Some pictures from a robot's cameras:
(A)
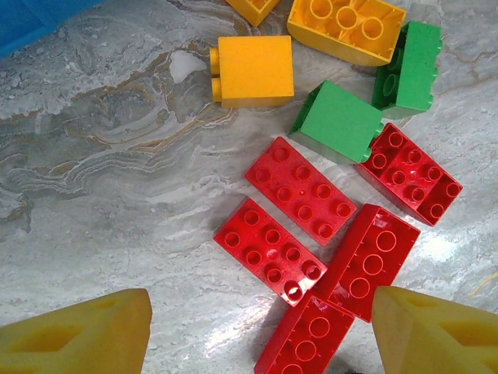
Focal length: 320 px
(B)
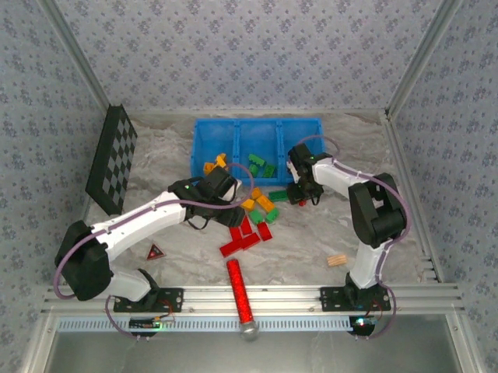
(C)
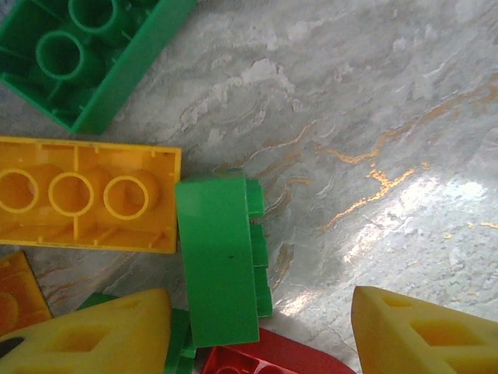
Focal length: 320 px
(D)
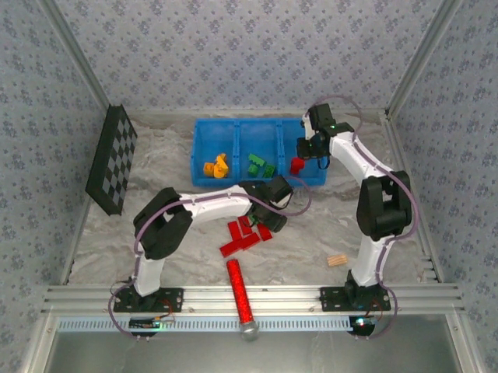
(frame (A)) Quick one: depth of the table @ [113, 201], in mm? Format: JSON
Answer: {"answer_mm": 194}
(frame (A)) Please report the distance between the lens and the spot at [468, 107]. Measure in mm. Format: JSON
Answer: {"answer_mm": 211}
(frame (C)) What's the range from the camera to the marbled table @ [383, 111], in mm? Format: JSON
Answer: {"answer_mm": 115}
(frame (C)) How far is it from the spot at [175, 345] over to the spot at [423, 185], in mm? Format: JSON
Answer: {"answer_mm": 104}
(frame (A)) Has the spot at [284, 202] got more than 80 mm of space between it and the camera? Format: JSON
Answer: {"answer": true}
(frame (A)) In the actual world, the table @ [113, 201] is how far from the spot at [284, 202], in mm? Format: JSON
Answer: {"answer_mm": 102}
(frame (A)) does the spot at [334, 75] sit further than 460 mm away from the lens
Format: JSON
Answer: {"answer": false}
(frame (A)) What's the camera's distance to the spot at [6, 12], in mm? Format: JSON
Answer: {"answer_mm": 143}
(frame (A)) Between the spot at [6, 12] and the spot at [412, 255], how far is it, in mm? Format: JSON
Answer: {"answer_mm": 261}
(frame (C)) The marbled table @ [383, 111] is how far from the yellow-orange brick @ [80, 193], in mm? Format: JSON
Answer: {"answer_mm": 108}
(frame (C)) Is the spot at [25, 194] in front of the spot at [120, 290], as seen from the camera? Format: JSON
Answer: {"answer": true}
